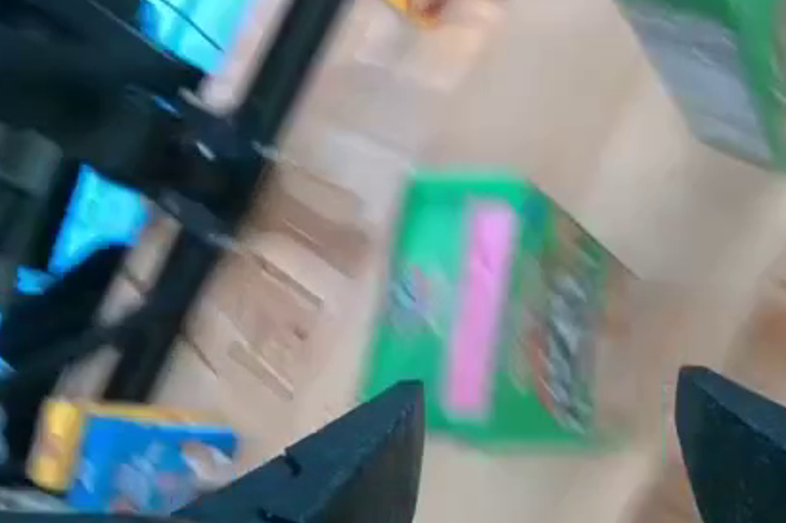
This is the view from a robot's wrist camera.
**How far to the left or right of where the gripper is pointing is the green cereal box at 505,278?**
left 0.6 cm

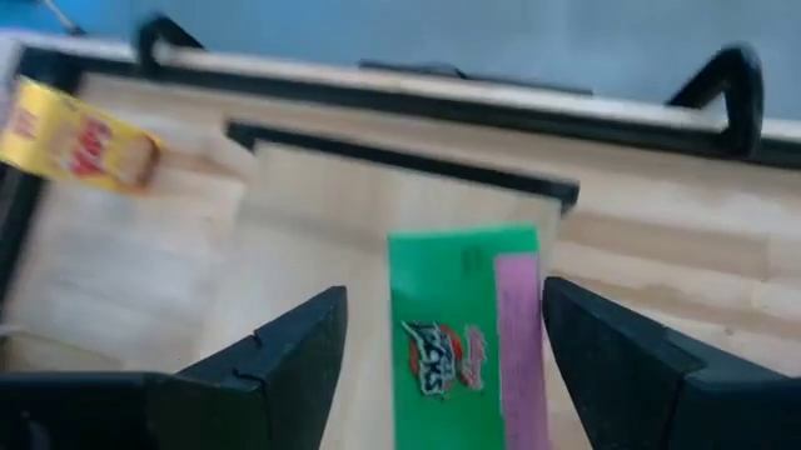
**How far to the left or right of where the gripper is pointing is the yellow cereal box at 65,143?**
left 32.3 cm

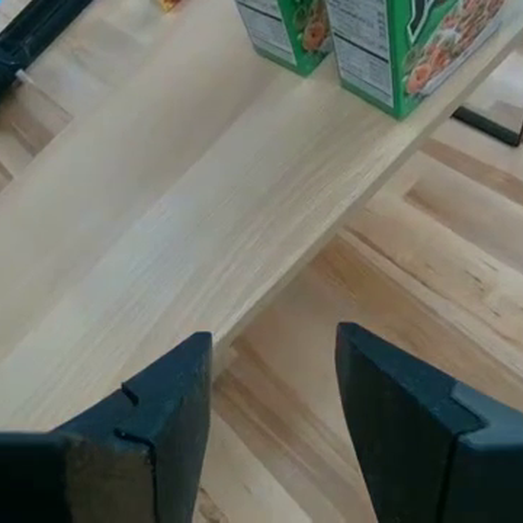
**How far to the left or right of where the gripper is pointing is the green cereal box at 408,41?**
right 6.5 cm

